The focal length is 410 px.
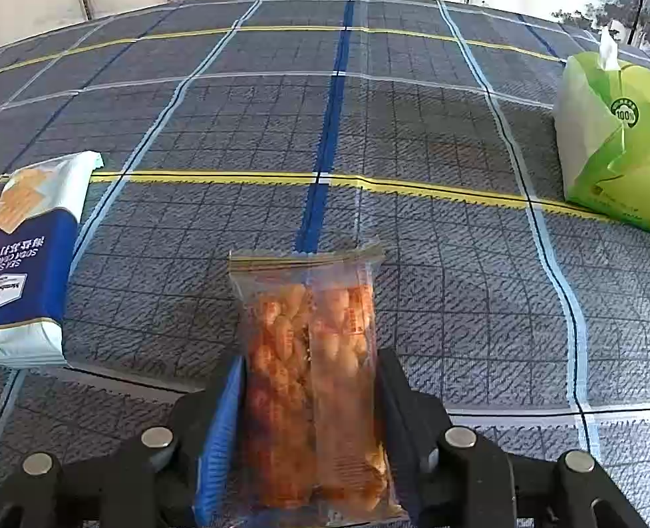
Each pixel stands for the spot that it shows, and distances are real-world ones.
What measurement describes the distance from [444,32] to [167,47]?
255 mm

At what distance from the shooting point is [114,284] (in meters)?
0.151

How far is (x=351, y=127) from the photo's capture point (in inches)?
8.52

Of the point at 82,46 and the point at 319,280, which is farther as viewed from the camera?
the point at 82,46

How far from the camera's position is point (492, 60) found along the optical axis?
0.948ft

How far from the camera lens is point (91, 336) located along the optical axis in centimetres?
13.5

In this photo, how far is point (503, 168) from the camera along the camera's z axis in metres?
0.196

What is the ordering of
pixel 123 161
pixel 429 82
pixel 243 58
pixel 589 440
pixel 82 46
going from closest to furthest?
pixel 589 440, pixel 123 161, pixel 429 82, pixel 243 58, pixel 82 46

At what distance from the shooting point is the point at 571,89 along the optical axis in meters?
0.183

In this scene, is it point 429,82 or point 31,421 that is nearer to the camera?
point 31,421

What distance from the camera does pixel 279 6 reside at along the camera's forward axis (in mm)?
374

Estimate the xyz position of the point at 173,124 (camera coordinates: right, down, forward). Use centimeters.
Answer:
(-9.0, -8.3, 22.3)

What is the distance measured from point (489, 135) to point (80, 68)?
0.355 m

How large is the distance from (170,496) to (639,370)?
0.531 ft

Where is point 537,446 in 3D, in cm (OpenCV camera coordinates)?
(6.8, 5.8, 10.9)

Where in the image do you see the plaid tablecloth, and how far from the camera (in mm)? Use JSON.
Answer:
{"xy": [379, 125], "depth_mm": 218}

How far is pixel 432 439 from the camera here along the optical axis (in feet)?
0.260

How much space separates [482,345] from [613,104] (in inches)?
5.37
